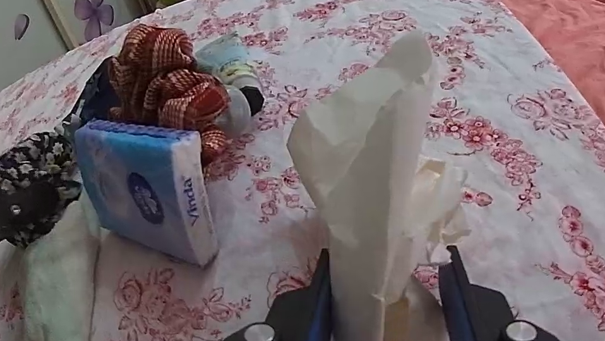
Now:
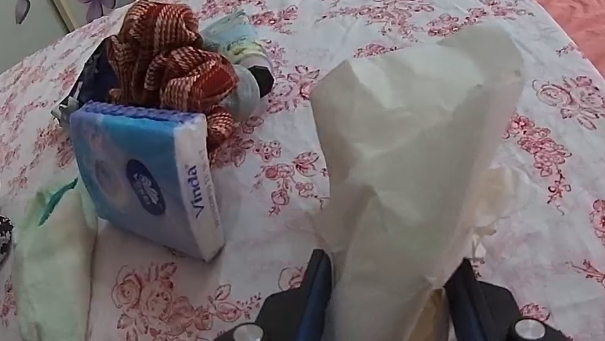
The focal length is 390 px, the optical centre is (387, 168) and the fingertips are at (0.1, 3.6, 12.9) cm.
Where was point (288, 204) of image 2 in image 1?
[277, 214]
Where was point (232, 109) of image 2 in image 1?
[225, 127]
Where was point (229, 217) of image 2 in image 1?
[223, 226]
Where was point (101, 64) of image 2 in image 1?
[102, 83]
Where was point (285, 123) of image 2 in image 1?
[275, 139]
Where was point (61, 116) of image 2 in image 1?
[64, 132]
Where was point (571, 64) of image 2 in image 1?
[546, 78]
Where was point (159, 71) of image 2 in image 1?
[157, 91]
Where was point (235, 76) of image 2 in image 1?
[226, 97]
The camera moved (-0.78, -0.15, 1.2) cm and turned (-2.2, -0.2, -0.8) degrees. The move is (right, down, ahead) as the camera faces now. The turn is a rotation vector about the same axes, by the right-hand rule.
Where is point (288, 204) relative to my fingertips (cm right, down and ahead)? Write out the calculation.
In image 1: (277, 214)
Lens distortion: too large to triangulate
Depth ≈ 15.0 cm
Right of the camera = (x − centre x) × depth ÷ focal length = (288 − 387) × 15.0 ÷ 390 = -3.8 cm
Down from the camera = (y − centre y) × depth ÷ focal length = (204 − 168) × 15.0 ÷ 390 = 1.4 cm
From the fingertips = (right, down, depth) − fingertips = (-3.8, 1.4, 15.0) − (0.1, 3.6, 12.9) = (-3.9, -2.2, 2.1) cm
Would the fingertips close on that exact spot? no
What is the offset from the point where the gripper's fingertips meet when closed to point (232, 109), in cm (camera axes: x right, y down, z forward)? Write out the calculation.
In image 1: (225, 127)
Lens distortion: small
With the camera's turn undone = (225, 127) rotated by (2.2, 0.2, 0.8) degrees = (226, 110)
Disparity in x = 226 − 232 = -6 px, too small to triangulate
Depth ≈ 15.8 cm
Right of the camera ≈ -6.7 cm
Down from the camera ≈ -2.5 cm
From the fingertips = (right, down, depth) − fingertips = (-6.7, -2.5, 15.8) − (0.1, 3.6, 12.9) = (-6.8, -6.1, 2.9) cm
Would the fingertips close on that exact spot? no
